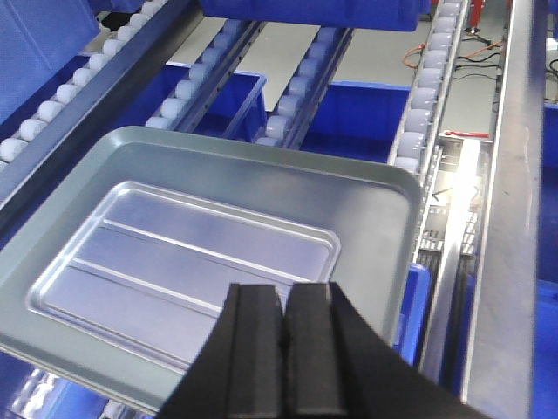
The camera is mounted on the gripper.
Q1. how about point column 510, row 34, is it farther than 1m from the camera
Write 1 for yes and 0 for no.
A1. 0

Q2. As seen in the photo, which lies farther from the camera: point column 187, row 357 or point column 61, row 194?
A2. Point column 61, row 194

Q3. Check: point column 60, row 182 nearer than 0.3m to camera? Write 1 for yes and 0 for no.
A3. 0

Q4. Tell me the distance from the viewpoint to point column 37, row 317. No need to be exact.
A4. 0.34m

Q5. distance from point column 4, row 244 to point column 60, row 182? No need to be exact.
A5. 0.09m

